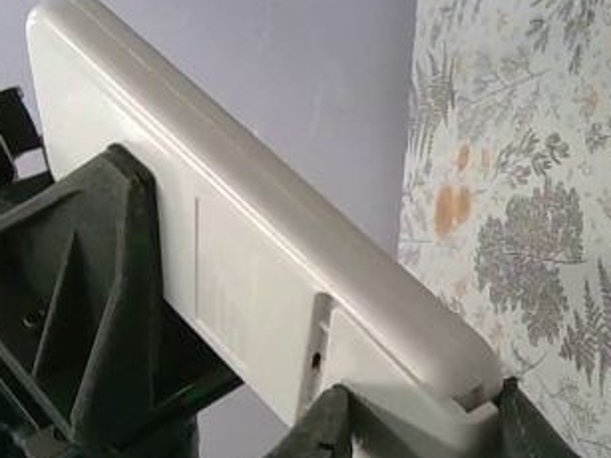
Check which of the surface at <72, 48> and the surface at <273, 136> is farther from the camera.
(A) the surface at <72, 48> (B) the surface at <273, 136>
B
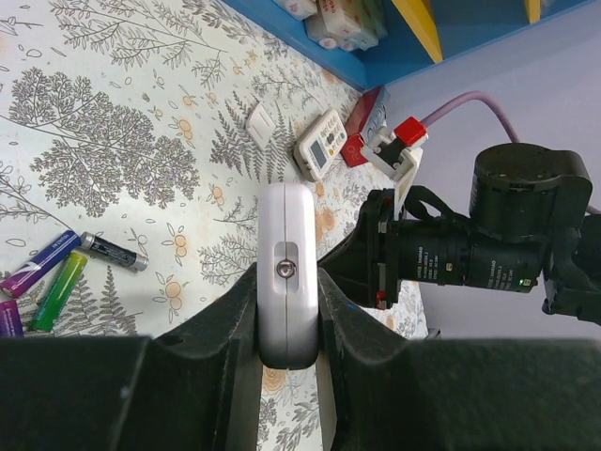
Check which of the surface at <587, 117> and the surface at <278, 233> is farther from the camera.
(A) the surface at <587, 117> (B) the surface at <278, 233>
A
